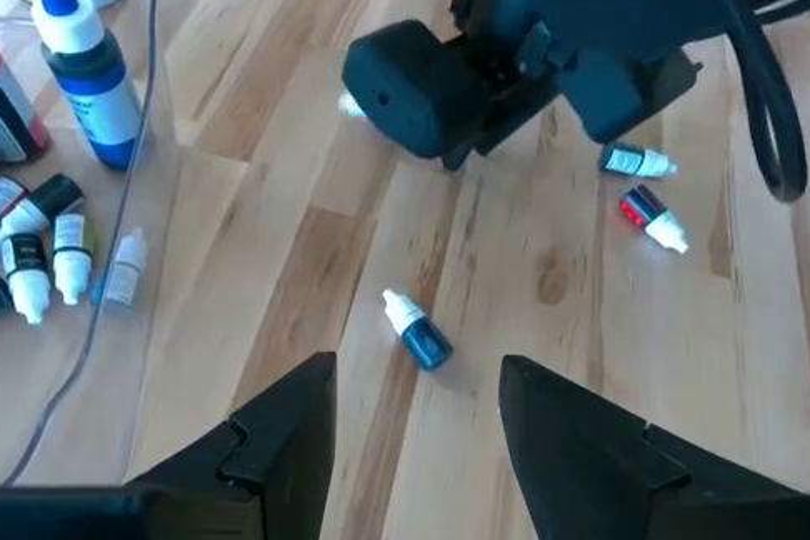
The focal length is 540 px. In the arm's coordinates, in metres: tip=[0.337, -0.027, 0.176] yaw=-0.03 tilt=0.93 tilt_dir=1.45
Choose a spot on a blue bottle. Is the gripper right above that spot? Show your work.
Blue bottle: pixel (425, 340)
Spot straight below the gripper: (359, 527)
Error right in the image: about 0.031 m
Error up in the image: about 0.088 m
Image right, in the arm's axes = (cos(yaw), sin(yaw)) = (cos(-0.03), sin(-0.03)) = (1.000, -0.030)
Image up, in the arm's axes = (-sin(yaw), cos(yaw)) = (0.030, 1.000)
Move = error right * image right + error up * image up = 0.031 * (1.000, -0.030) + 0.088 * (0.030, 1.000) = (0.034, 0.087) m
Target = tip + move = (0.337, -0.027) + (0.034, 0.087) = (0.371, 0.060) m
Distance to move = sqrt(0.034^2 + 0.087^2) = 0.093 m
Lined up (within 0.02 m)? 0.093 >= 0.02, so no
